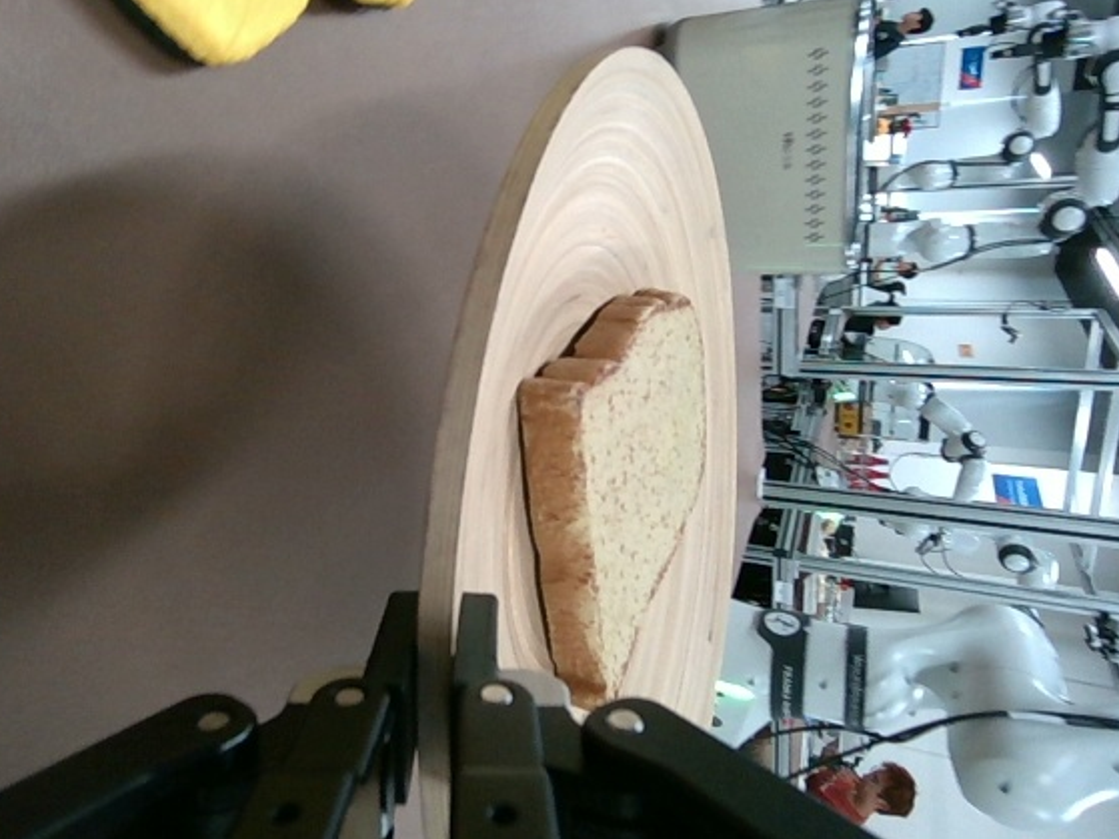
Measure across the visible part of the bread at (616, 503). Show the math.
Real span ≈ 12.1 cm
Edges: (606, 305), (625, 671)
Apparent span = √((625 - 606)² + (671 - 305)²) = 366 px
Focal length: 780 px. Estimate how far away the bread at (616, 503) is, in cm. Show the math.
Depth = focal length × real span / apparent span = 780 × 12.1 / 366 = 25.8 cm
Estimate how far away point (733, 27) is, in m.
0.694
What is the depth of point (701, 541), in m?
0.361
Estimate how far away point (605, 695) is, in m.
0.237
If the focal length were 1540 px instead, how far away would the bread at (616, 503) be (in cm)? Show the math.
Depth = focal length × real span / apparent span = 1540 × 12.1 / 366 = 50.9 cm
